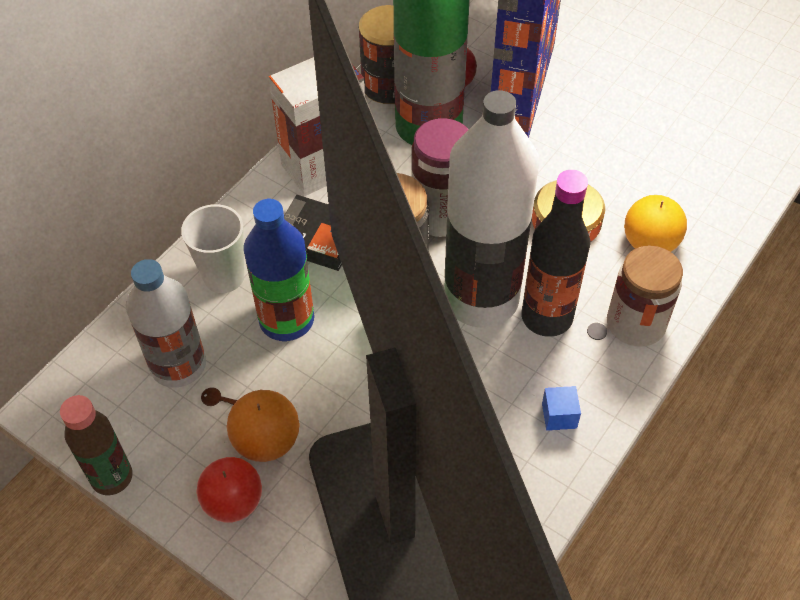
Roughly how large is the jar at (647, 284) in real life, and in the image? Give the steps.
Real size: about 11.5 cm
Opposite edges: (628, 343), (660, 247)
Apparent size = sqrt((660 - 628)^2 + (343 - 247)^2) = 101 px
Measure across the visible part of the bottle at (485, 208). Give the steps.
Real size: about 8.5 cm
Opposite edges: (447, 207), (532, 210)
Apparent size = sqrt((532 - 447)^2 + (210 - 207)^2) = 85 px
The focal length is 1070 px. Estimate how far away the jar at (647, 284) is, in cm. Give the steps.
Distance = focal length * real size / apparent size = 1070 * 11.5 / 101 = 121.8 cm
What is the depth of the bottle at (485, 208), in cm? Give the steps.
Distance = focal length * real size / apparent size = 1070 * 8.5 / 85 = 107.0 cm
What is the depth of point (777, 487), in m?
1.842
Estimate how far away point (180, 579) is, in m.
1.758
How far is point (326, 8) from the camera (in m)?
0.823
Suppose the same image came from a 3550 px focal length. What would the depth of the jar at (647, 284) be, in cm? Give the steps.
Distance = focal length * real size / apparent size = 3550 * 11.5 / 101 = 404.2 cm
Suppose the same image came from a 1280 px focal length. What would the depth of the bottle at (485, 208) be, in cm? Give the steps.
Distance = focal length * real size / apparent size = 1280 * 8.5 / 85 = 128.0 cm
